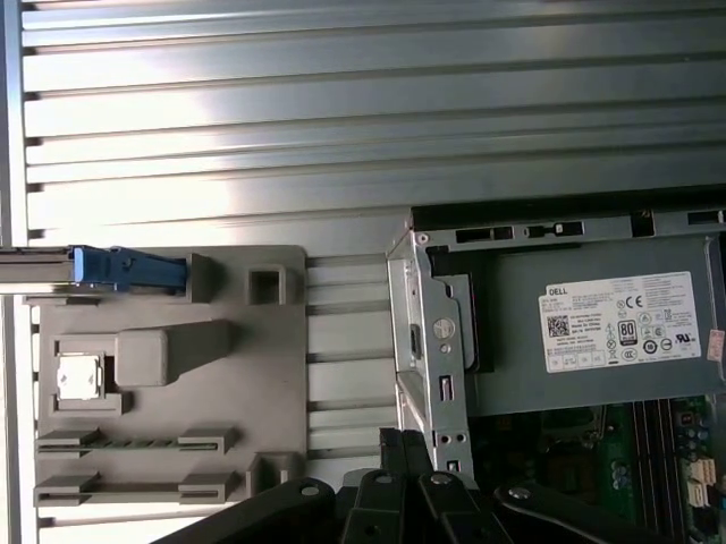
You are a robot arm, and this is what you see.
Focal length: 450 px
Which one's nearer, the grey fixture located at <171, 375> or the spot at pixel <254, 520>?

The spot at pixel <254, 520>.

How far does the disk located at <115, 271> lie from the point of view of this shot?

23.1 cm.

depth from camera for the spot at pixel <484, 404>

21.6 cm.

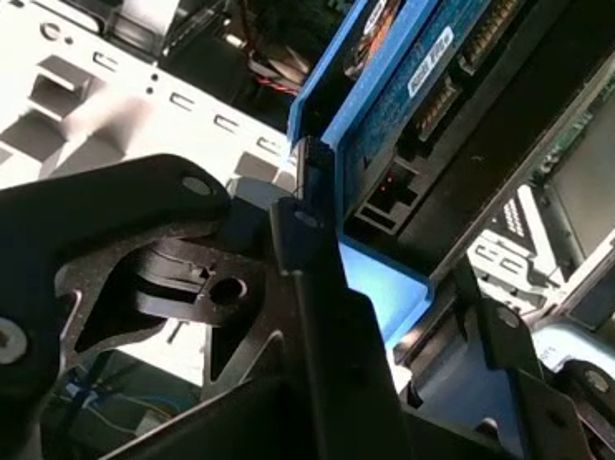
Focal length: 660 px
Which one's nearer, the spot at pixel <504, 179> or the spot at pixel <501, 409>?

The spot at pixel <501, 409>.

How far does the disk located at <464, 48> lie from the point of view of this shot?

12.0 cm.

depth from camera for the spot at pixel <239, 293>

11.4 cm.

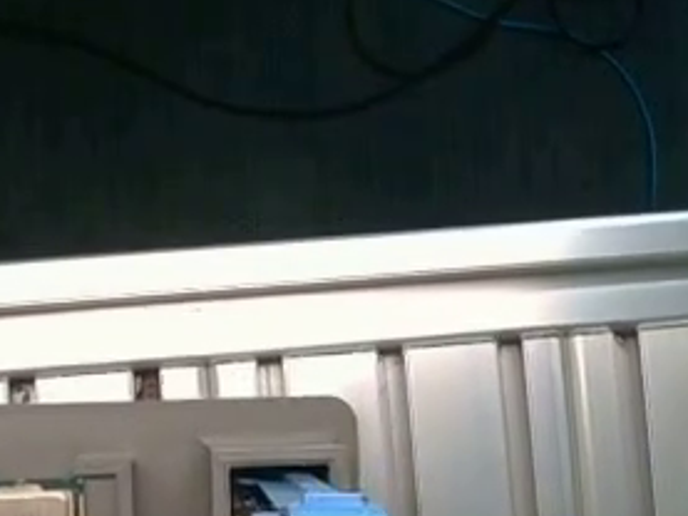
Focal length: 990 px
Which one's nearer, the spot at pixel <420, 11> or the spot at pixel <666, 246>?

The spot at pixel <666, 246>.

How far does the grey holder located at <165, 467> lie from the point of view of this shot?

29.7 cm.

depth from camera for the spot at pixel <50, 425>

29.5 cm.

